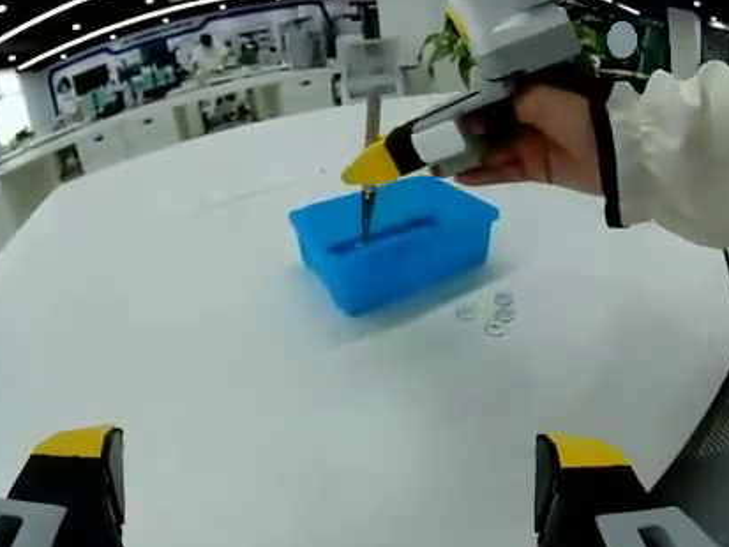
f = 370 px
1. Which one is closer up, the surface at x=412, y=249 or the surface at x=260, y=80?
the surface at x=412, y=249
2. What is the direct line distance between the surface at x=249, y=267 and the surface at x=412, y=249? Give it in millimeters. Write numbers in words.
one hundred seventy-seven millimetres
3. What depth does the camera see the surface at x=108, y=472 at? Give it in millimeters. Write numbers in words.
sixty-eight millimetres
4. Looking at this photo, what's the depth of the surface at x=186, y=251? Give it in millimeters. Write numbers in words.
four hundred thirteen millimetres
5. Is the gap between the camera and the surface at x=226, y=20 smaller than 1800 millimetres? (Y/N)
N
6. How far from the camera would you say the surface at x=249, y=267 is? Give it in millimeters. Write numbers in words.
three hundred seventy-five millimetres
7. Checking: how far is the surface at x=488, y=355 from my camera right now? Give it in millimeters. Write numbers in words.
two hundred fifty-seven millimetres
